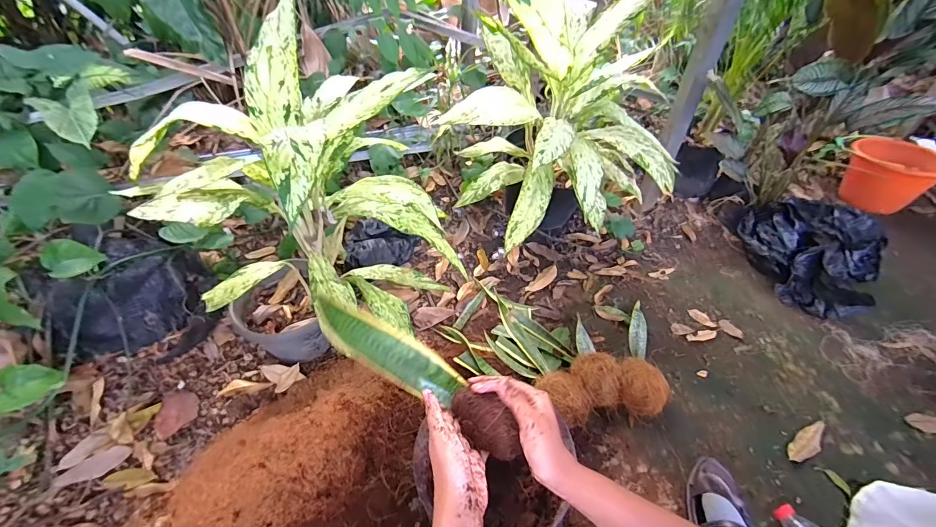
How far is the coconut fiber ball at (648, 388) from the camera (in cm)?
88.8
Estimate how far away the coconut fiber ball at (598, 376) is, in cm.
89.5
